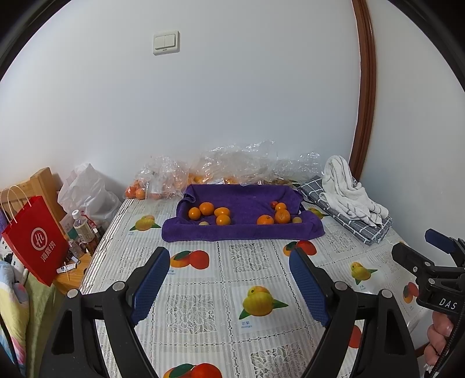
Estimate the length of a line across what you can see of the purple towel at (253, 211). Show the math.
Real span ≈ 34.8 cm
Opposite edges: (175, 213), (309, 211)
Apparent span = √((309 - 175)² + (213 - 211)²) = 134 px
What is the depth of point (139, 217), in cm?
45.8
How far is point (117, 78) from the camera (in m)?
0.430
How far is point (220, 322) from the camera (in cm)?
23.4
